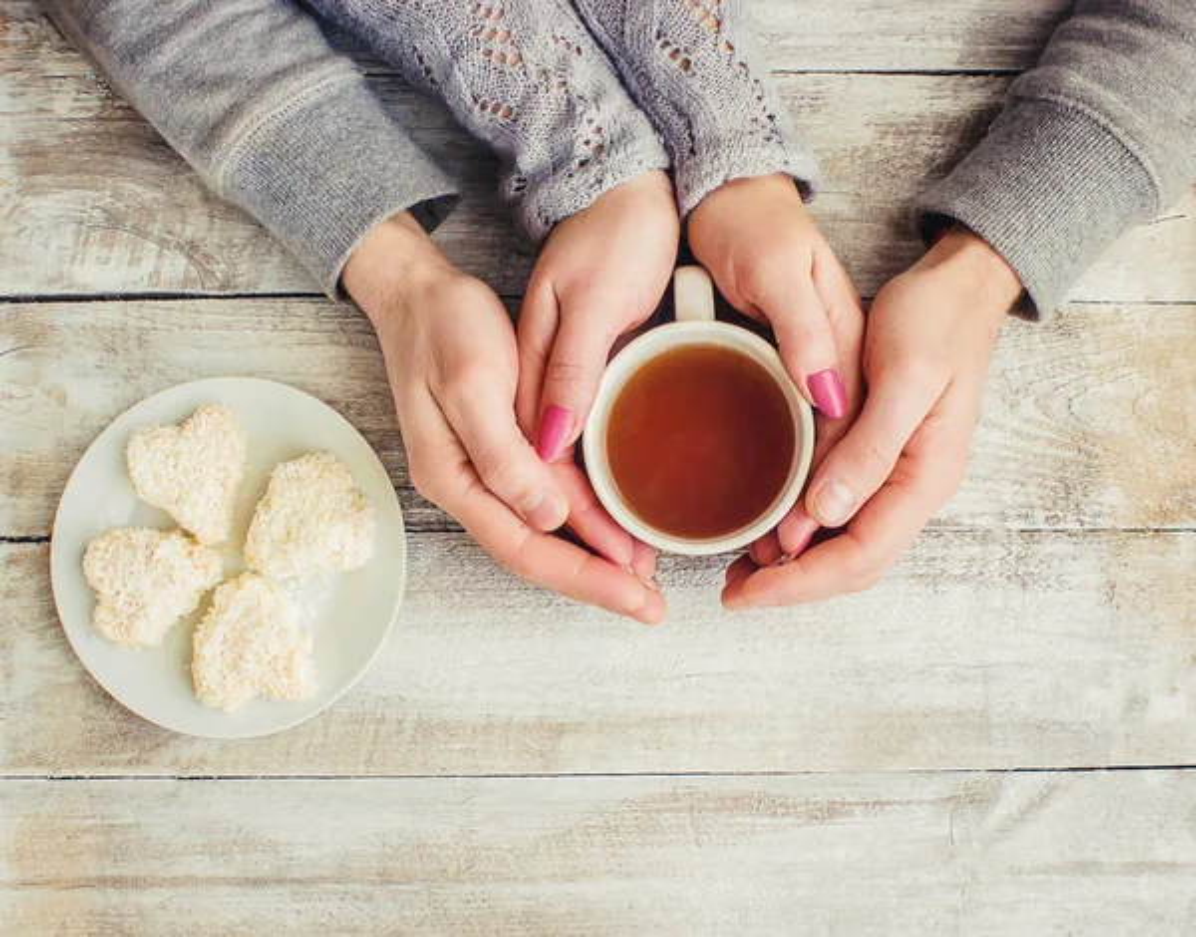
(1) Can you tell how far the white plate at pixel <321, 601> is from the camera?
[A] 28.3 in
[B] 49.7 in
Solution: A
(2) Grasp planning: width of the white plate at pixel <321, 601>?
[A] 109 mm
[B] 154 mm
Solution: B
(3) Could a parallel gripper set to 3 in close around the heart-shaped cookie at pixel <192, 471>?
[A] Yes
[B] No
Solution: A
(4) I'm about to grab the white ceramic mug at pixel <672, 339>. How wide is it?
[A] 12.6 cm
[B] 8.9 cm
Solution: B
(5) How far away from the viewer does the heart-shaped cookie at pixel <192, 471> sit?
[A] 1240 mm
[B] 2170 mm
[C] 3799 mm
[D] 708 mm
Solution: D
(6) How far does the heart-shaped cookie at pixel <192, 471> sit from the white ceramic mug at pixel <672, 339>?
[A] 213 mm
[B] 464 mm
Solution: A
